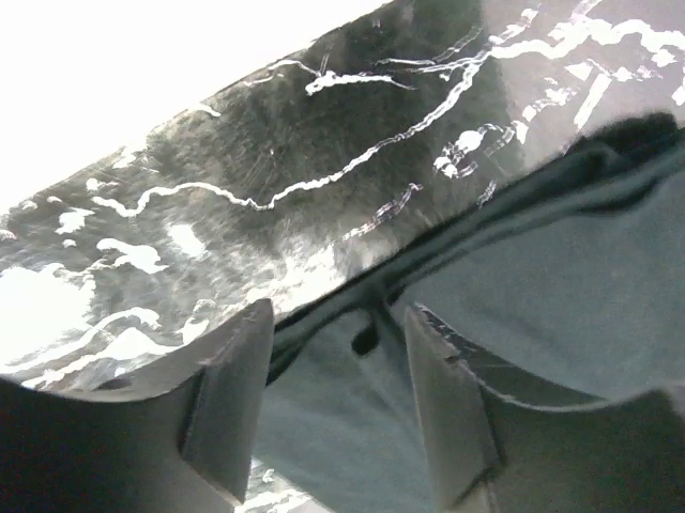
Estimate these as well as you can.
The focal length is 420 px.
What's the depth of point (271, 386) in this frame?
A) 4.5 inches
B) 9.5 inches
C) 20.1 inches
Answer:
A
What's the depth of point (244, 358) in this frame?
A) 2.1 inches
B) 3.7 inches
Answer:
B
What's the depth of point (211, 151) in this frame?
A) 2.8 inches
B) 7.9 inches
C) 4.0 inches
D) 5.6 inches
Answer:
D
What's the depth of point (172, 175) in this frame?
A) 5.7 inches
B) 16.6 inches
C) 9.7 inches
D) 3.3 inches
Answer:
A
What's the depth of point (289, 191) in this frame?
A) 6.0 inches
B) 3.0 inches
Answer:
A
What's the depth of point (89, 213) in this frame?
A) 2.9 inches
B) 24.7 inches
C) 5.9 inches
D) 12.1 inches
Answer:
C
